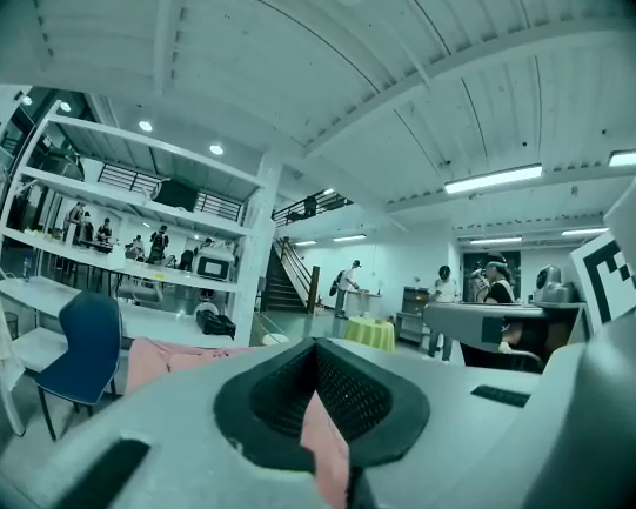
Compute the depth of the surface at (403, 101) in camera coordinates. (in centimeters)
111.1 centimeters.
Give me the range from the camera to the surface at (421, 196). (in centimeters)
273.6 centimeters.
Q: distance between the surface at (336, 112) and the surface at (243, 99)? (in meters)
1.003 meters.
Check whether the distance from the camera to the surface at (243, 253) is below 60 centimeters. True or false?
False.
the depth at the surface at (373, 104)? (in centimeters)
127.0 centimeters.
